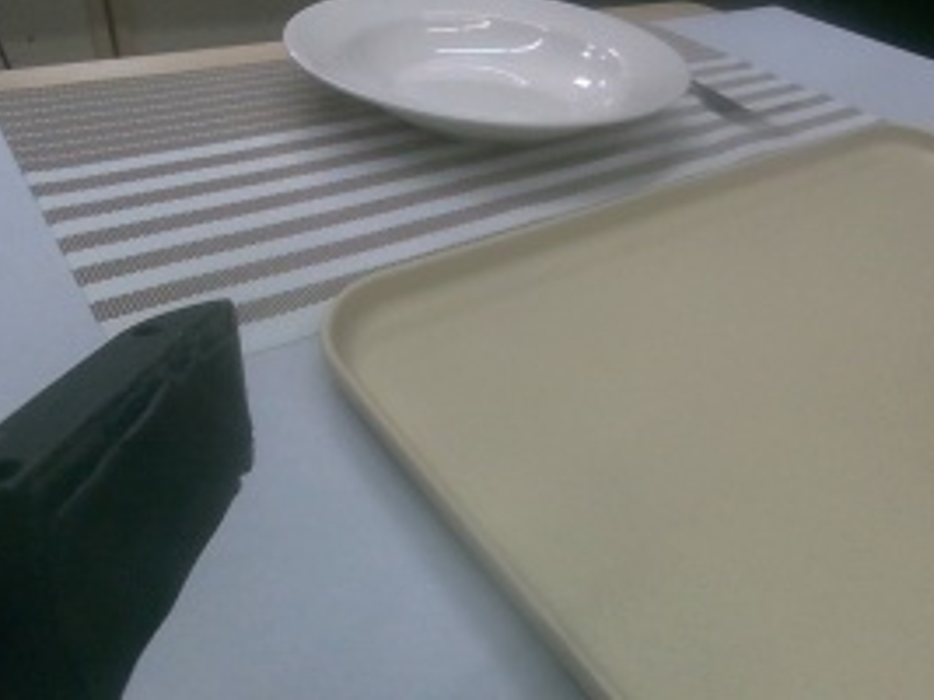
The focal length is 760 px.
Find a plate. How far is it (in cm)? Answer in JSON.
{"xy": [484, 57], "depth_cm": 46.2}
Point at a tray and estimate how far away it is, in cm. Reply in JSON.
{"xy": [760, 386], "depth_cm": 24.8}
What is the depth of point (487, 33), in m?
0.470
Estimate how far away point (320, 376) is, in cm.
23.3
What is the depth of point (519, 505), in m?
0.197
